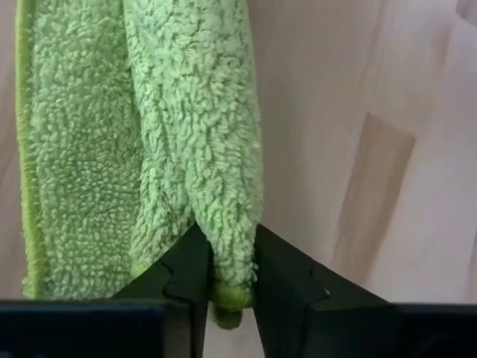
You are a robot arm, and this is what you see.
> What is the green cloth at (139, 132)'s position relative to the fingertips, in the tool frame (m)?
0.033 to the left / 0.032 up / 0.019 forward
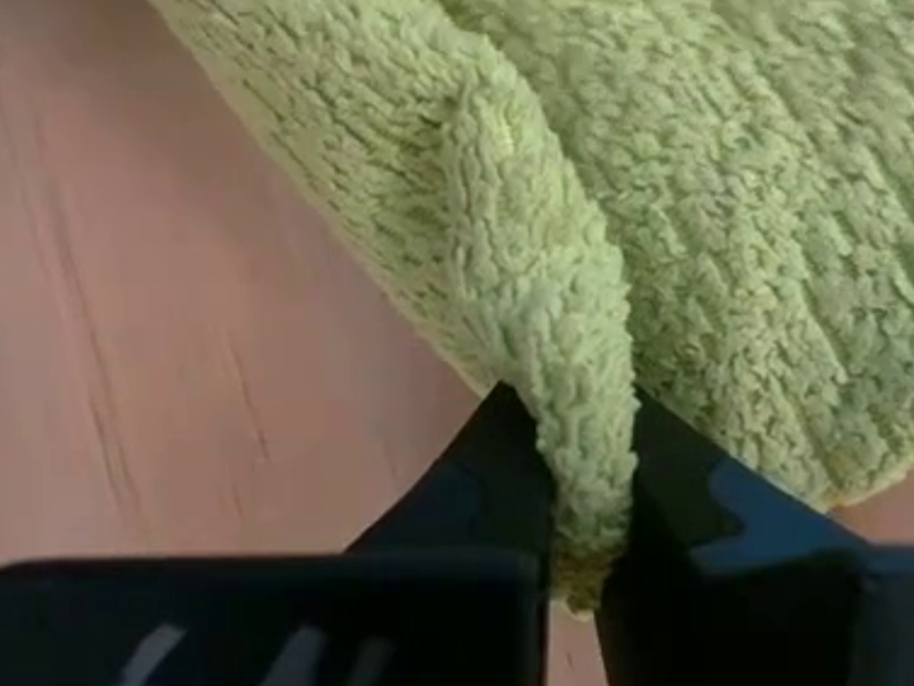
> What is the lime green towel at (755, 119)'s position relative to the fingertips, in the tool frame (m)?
0.028 to the right / 0.035 up / 0.014 forward
